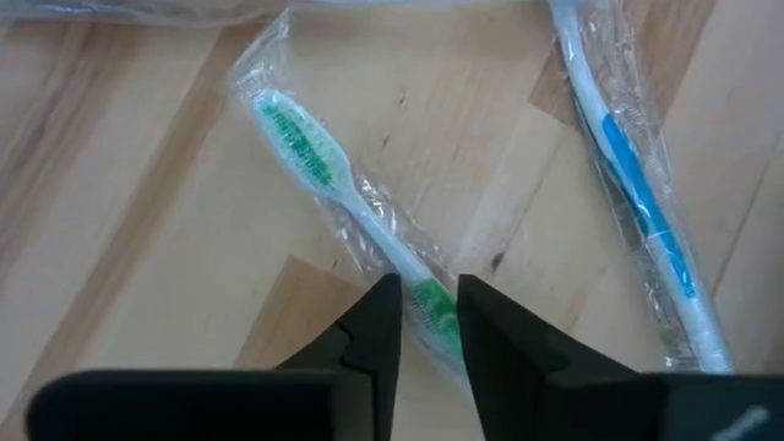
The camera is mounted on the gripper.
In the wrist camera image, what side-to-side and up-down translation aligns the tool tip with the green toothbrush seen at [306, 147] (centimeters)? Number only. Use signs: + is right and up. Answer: [-3.4, 3.6]
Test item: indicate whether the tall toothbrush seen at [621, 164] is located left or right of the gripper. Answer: right
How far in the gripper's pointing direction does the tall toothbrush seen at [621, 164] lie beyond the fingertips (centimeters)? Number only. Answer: 2.4
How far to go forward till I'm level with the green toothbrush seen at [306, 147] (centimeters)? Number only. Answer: 1.3
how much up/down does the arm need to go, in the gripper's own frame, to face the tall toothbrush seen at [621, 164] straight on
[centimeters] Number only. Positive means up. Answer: 3.0
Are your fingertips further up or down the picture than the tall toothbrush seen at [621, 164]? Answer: down
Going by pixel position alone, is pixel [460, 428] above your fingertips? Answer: no
